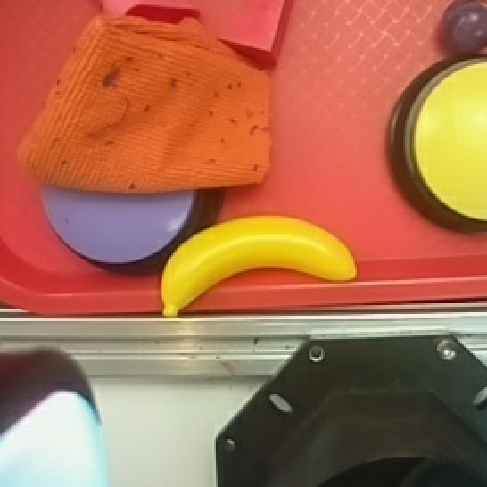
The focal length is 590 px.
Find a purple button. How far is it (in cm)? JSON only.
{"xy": [116, 223], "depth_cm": 26.0}
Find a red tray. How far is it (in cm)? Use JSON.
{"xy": [323, 150], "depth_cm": 29.0}
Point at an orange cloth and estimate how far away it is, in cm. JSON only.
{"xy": [152, 106], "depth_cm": 22.5}
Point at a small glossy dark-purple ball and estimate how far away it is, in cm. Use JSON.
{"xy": [468, 24], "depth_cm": 26.8}
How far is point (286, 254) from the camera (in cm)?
27.3
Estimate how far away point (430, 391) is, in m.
0.27
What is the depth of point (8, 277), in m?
0.28
